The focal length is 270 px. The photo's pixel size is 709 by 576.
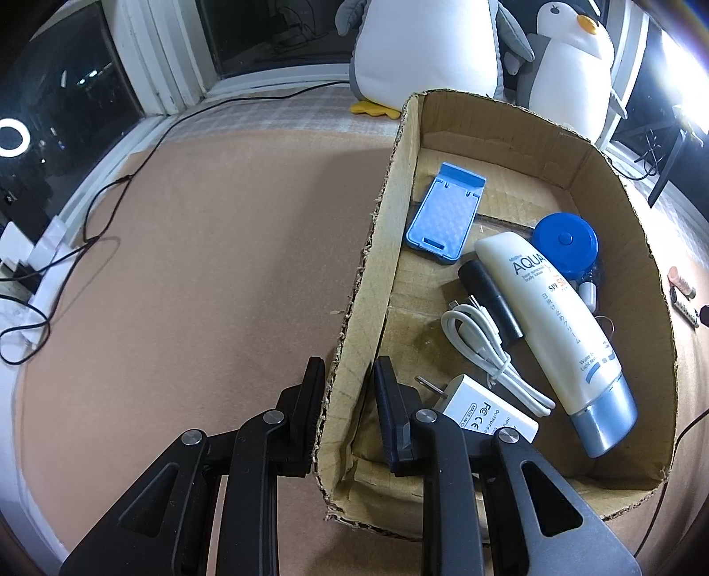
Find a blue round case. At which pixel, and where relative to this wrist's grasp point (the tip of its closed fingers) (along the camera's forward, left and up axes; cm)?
[565,242], offset (0.2, -14.0, 6.8)

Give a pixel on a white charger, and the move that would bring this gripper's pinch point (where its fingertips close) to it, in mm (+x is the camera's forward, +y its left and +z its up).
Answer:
(483, 410), offset (-36, -56, -13)

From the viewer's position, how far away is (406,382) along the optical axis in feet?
0.412

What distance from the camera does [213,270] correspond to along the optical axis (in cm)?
17.2

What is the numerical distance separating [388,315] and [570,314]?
9.9 cm

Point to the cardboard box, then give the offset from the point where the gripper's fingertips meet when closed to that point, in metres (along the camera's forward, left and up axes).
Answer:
[355,310], offset (-0.050, -0.002, 0.030)

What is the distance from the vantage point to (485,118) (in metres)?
0.170

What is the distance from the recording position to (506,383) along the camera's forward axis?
0.107m

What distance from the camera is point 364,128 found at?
9.57 inches

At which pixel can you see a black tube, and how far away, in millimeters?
[490,301], 127 millimeters

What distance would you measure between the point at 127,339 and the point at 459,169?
27.6 cm

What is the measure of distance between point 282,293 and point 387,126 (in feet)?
0.678

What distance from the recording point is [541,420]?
107 millimetres

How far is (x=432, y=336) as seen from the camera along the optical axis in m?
0.135

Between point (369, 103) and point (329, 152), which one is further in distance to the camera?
point (369, 103)

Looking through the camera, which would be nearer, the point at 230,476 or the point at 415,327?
the point at 230,476

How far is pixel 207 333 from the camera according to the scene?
15.1 centimetres

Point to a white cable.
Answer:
(483, 341)

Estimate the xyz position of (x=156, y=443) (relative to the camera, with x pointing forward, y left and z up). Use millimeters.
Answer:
(119, 119, -92)

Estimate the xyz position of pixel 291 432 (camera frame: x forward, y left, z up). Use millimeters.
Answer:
(75, 17, -42)

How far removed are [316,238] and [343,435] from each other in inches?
5.00

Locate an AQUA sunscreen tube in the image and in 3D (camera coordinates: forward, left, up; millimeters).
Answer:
(559, 324), at (105, -104, -15)
